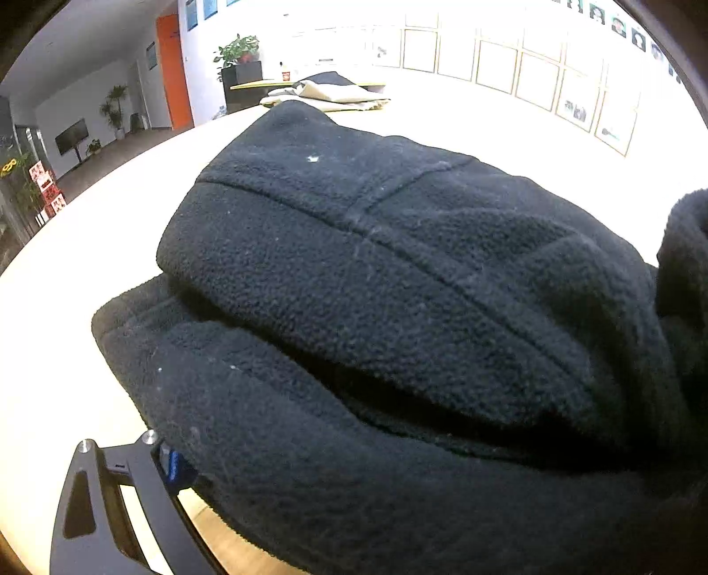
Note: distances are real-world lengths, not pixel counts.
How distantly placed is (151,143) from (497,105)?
4.422m

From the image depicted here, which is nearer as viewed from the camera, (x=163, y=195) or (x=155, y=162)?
(x=163, y=195)

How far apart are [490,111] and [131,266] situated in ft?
5.697

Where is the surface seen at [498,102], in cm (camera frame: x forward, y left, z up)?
(102.9, -86.6, 112.3)

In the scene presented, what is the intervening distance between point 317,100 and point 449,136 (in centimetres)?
34.8

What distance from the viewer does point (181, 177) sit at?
33.8 cm

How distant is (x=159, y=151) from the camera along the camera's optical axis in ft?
1.510

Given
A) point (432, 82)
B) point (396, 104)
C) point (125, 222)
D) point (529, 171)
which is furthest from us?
point (432, 82)

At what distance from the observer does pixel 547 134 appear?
95.4 cm

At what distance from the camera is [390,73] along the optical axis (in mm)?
1276

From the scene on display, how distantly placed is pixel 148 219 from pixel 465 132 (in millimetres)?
654

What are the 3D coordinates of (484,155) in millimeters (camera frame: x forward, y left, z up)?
(402, -262, 274)

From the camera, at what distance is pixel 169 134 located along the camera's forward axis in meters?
2.971

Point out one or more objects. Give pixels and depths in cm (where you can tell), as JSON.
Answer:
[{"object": "folded beige garment", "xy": [328, 94], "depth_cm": 54.6}, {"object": "black fleece garment", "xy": [398, 309]}]

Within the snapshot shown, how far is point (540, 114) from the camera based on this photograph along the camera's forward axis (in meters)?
0.905

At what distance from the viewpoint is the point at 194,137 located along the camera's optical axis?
1.622ft

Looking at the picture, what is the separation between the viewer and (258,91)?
170.9cm
